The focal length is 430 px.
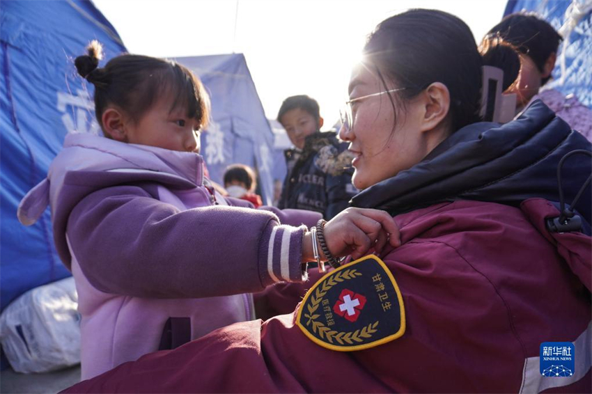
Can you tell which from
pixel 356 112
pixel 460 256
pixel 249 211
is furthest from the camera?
pixel 356 112

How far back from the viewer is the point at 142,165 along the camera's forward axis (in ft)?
4.29

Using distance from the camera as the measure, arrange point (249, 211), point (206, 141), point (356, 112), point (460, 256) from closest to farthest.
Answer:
1. point (460, 256)
2. point (249, 211)
3. point (356, 112)
4. point (206, 141)

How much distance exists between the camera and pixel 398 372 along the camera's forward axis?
31.3 inches

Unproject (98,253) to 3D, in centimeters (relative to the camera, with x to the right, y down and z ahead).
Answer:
(-50, 14, 109)

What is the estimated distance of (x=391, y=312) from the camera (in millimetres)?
795

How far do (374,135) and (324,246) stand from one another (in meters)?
0.40

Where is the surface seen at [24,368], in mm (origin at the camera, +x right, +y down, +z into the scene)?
(-2022, 1276, 3213)

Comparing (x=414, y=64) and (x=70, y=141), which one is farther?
(x=70, y=141)

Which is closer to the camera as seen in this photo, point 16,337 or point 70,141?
point 70,141

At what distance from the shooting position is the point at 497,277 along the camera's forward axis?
80cm

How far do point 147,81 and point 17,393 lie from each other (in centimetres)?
268

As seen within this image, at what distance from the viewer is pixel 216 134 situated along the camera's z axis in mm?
6121

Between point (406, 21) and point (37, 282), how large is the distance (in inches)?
140

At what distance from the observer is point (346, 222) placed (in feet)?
3.16

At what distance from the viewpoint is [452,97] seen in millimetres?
1193

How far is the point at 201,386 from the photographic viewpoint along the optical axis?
84cm

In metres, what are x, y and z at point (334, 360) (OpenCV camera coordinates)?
(0.07, 0.31, 0.81)

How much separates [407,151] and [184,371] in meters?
0.79

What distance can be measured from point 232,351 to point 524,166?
74cm

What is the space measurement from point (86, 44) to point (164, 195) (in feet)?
10.6

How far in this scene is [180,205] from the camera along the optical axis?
133 cm

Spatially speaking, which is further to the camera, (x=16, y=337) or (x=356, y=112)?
(x=16, y=337)
